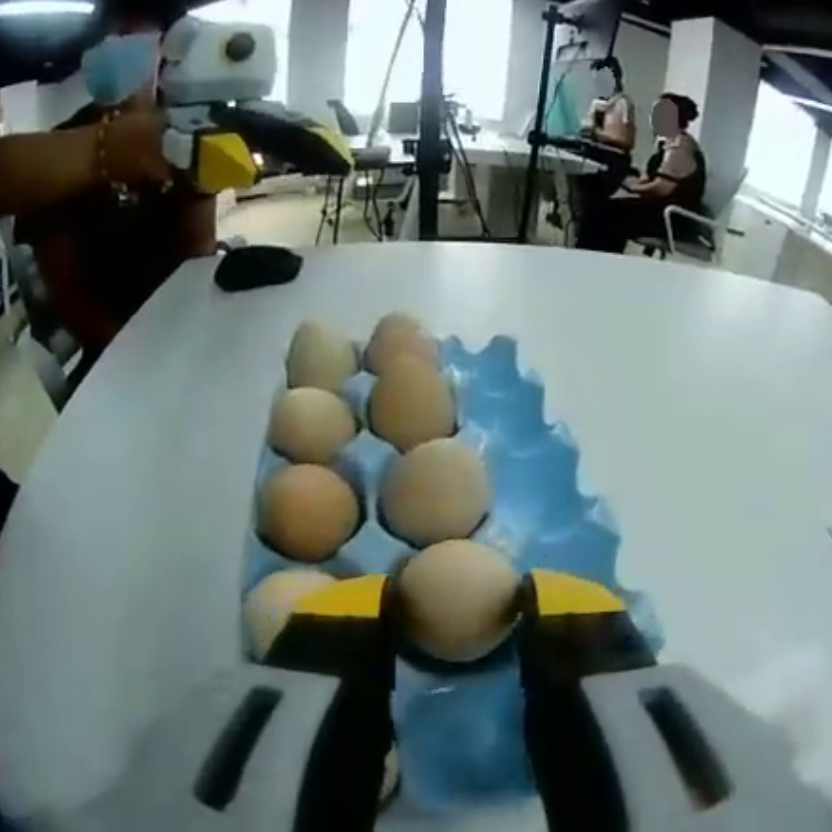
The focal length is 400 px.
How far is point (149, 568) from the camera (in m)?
0.135
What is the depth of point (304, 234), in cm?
255.5
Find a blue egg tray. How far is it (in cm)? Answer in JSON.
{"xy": [456, 718], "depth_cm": 9.2}
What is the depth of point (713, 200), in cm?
150.6
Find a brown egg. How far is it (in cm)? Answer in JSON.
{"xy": [435, 494], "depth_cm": 13.8}
